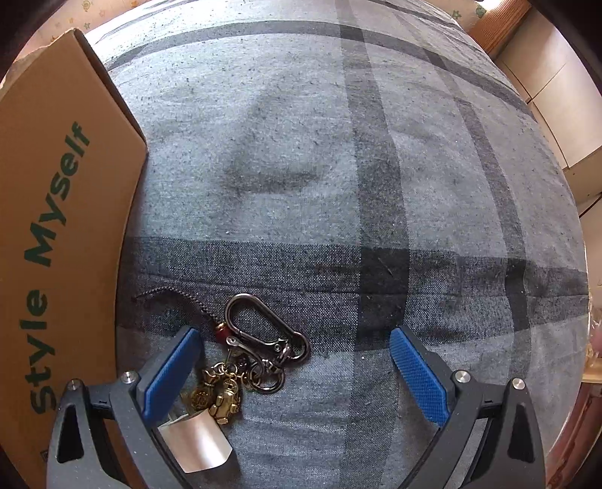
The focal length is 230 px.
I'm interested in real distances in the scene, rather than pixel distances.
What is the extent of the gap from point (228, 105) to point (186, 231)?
0.316ft

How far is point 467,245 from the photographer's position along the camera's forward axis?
11.4 centimetres

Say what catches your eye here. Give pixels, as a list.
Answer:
- keyring (280, 383)

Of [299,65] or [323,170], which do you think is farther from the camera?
[299,65]

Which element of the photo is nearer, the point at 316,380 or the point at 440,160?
the point at 316,380

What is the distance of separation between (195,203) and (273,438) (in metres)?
0.13

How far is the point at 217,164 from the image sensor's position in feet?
0.40

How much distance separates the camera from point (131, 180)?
4.31 inches

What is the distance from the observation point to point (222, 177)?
119mm

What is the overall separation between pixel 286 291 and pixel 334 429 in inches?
3.05

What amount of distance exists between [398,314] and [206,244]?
103mm

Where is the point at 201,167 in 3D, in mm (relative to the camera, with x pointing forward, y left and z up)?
(120, 56, 55)

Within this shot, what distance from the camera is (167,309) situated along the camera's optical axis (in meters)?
0.10

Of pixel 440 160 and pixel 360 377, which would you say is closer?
pixel 360 377

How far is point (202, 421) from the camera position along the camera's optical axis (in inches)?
3.37

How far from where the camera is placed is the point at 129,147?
0.329 feet

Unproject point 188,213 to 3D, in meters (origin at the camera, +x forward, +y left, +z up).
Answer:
(0.114, 0.059, 0.026)

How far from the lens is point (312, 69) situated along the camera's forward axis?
0.469ft
